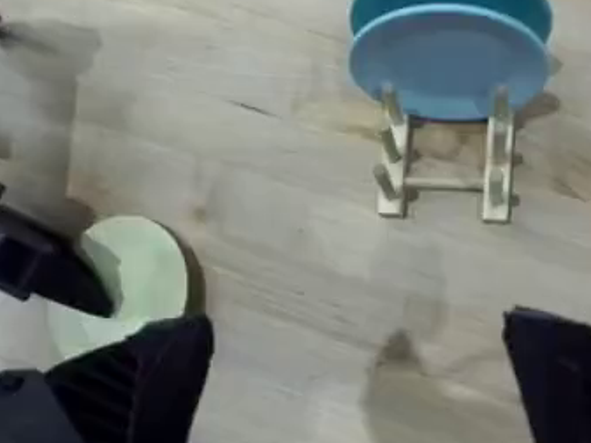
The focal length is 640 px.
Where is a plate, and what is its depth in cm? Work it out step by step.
Pixel: (449, 51)
Edges: (350, 62), (547, 62)
Size in the image = 547 - 350 = 197 px
Actual size ~ 10.8 cm
Depth = focal length * actual size / size in the image = 640 * 10.8 / 197 = 35.1 cm
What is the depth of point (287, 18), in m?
0.46
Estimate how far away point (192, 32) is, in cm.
47.5
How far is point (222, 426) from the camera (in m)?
0.44
